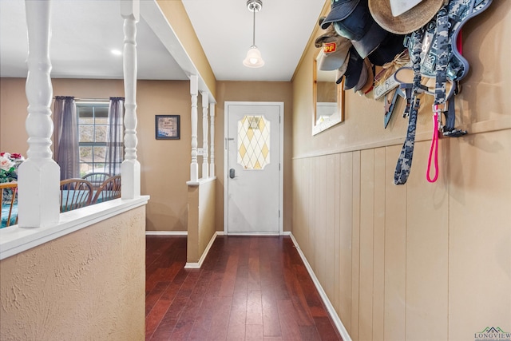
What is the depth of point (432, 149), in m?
0.734
